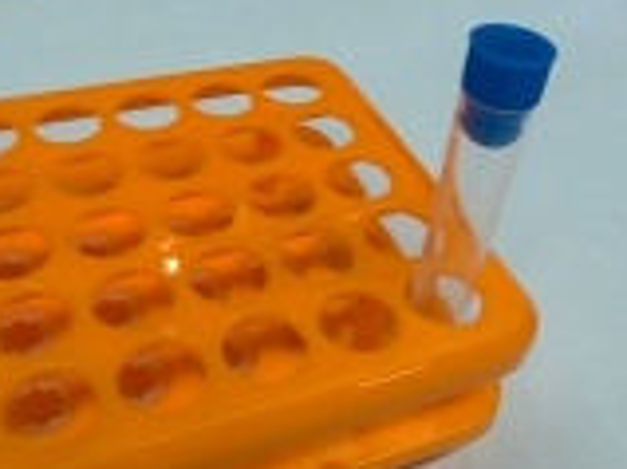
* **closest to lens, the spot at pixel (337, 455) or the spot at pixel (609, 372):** The spot at pixel (337, 455).
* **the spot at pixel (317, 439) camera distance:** 190mm.
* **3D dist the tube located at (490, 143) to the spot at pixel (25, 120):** 133mm.
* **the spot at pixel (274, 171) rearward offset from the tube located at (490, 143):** 64mm.
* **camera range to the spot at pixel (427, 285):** 195mm.
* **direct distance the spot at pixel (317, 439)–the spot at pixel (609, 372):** 108mm.
